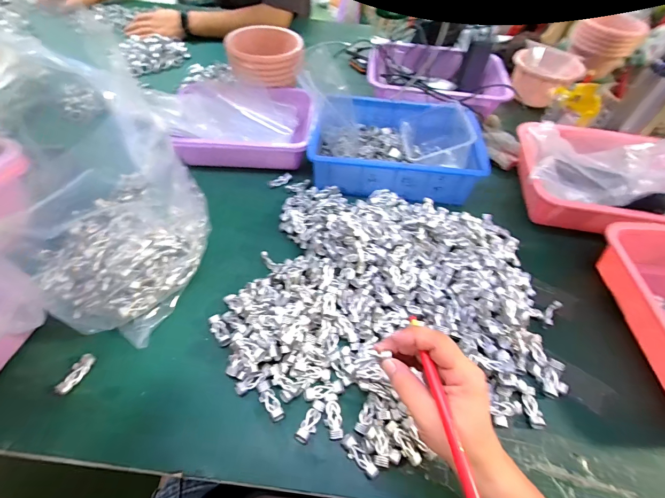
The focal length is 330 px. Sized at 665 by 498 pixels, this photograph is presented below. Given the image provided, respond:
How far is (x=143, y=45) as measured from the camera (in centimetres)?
83.3

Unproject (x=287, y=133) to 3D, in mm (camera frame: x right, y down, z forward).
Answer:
(-91, -235, 668)

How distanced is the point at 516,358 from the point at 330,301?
0.800 feet

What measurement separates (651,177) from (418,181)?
1.074 ft

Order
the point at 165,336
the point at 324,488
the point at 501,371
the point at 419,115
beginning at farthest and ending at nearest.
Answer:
1. the point at 419,115
2. the point at 165,336
3. the point at 501,371
4. the point at 324,488

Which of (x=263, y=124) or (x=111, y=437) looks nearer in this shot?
(x=111, y=437)

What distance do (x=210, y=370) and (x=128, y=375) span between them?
92mm

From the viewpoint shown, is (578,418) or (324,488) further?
(578,418)

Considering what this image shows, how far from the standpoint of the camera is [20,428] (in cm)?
34.9

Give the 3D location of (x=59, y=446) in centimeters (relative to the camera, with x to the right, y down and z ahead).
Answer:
(-28.5, 20.6, 34.3)

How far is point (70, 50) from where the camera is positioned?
2.978 ft

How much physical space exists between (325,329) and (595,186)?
1.557 ft

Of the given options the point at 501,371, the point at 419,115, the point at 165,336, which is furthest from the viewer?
the point at 419,115

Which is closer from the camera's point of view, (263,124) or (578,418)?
(578,418)

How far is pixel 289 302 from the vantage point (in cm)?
41.7

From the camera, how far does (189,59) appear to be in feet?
2.831

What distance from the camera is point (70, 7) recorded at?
0.950 metres

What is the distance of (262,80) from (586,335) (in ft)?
2.302

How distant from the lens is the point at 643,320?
0.418m

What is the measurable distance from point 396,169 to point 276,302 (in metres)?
0.294

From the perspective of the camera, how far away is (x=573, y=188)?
53.3cm

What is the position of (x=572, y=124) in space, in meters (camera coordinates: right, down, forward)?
(0.459, -0.238, 0.629)

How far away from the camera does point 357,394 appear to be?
0.386 metres
